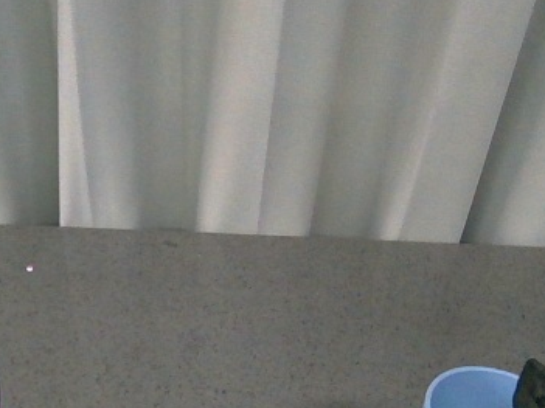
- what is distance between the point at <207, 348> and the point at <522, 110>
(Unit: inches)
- approx 15.4 in
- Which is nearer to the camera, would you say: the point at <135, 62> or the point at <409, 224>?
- The point at <135, 62> is closer to the camera.
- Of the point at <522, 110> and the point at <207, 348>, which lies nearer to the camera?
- Should be the point at <207, 348>.
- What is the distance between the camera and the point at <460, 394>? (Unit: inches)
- About 13.7 in.
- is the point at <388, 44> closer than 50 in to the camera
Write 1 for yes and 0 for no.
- 1
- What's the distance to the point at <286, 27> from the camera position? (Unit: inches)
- It's about 22.1 in away.
